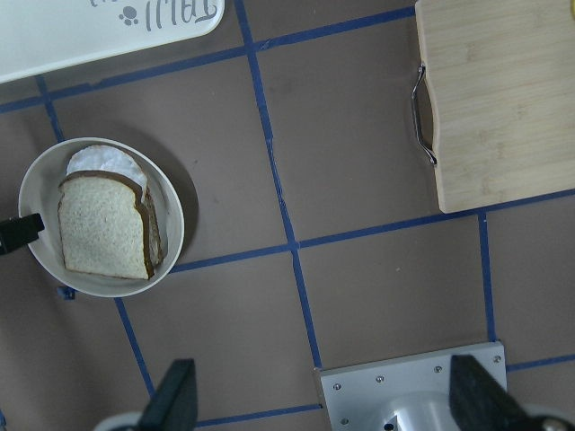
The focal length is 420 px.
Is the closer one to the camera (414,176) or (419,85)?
(419,85)

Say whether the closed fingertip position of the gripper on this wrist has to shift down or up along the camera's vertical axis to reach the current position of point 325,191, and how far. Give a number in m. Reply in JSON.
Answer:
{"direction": "up", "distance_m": 0.087}

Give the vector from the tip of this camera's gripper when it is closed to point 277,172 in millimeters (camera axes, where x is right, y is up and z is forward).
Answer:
(-27, 109, 345)

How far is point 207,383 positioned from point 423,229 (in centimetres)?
36.8

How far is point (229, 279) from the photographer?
1.793 feet

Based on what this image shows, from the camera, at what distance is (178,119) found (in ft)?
1.61

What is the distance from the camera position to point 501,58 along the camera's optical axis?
17.72 inches

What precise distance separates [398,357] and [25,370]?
20.77 inches

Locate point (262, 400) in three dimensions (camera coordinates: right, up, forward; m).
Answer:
(-0.038, -0.265, 0.600)

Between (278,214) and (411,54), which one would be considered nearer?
(411,54)

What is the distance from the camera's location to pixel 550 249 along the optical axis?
0.53 m

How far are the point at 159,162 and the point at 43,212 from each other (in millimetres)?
162

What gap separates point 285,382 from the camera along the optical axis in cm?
59.0

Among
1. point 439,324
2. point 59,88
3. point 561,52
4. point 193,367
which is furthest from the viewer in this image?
point 439,324

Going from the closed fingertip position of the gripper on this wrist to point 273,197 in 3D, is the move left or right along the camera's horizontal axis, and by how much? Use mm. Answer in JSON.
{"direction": "left", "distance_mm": 31}

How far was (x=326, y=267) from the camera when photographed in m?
0.54

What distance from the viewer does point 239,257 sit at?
0.54 m

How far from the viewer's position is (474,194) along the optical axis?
493 mm

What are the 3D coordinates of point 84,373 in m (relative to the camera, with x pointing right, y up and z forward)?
(-0.291, -0.225, 0.592)

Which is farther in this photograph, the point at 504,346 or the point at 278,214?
the point at 504,346

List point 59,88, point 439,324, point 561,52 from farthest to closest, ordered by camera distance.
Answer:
point 439,324 → point 59,88 → point 561,52

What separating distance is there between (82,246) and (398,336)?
42.0cm

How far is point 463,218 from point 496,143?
0.10 metres

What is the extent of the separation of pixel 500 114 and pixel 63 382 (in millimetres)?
675

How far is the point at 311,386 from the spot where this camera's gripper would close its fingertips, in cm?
46.9

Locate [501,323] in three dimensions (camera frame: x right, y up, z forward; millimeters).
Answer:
(284, -145, 557)

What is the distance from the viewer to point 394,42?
46.0 centimetres
